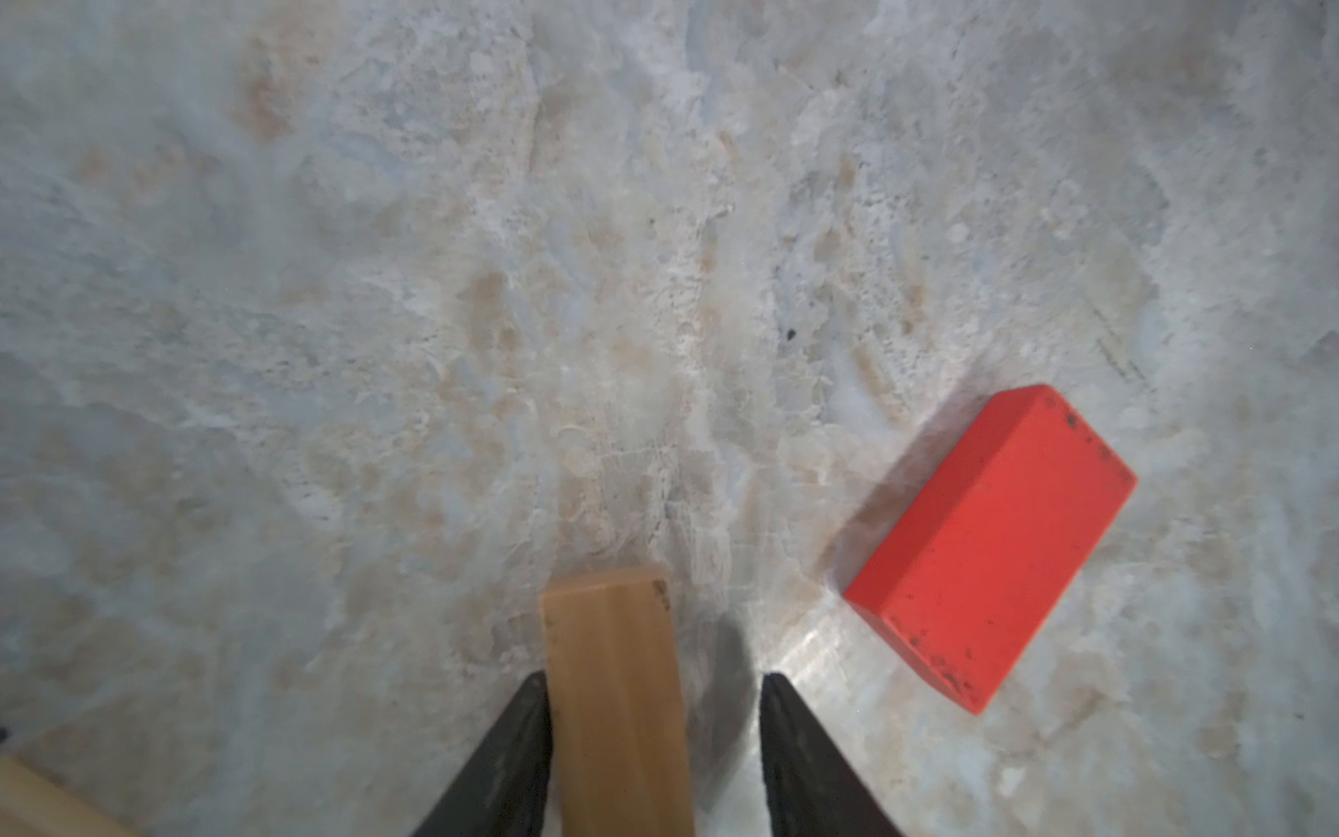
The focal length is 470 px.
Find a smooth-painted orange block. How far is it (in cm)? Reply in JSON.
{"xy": [964, 579], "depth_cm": 9.6}
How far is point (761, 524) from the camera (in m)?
0.107
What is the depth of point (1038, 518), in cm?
9.9
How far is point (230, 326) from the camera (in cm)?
9.6
